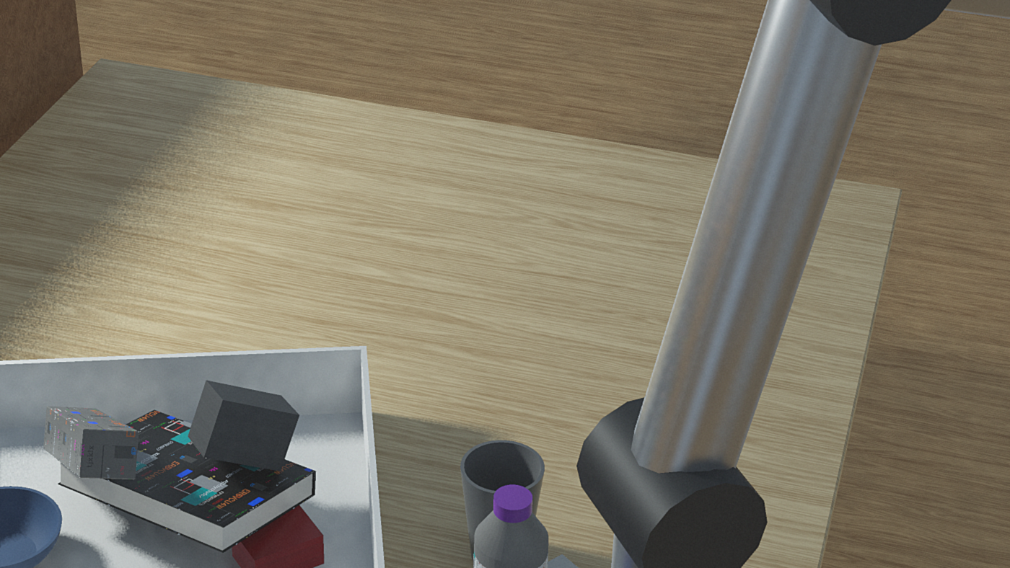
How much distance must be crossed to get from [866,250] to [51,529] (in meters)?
0.91

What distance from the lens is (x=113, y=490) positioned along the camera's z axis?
1.58 metres

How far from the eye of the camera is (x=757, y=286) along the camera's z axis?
1276mm

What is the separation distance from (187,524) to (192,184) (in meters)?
0.64

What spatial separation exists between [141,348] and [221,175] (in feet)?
1.08

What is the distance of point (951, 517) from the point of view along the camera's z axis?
8.588 ft

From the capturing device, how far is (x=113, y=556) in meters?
1.60

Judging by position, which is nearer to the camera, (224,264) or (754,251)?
(754,251)

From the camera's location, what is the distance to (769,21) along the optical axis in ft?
3.98

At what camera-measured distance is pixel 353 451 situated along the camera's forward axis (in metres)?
1.72

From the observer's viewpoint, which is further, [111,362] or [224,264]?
[224,264]

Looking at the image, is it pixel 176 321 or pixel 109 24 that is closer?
pixel 176 321

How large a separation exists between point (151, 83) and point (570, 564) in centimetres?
96.9

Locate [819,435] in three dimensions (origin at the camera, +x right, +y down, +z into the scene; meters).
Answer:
(0.290, 0.139, 1.763)

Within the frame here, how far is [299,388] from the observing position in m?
1.74

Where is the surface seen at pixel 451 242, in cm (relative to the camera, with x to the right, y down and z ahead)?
(-5.7, -4.4, 201.7)

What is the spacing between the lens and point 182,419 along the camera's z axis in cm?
175.0
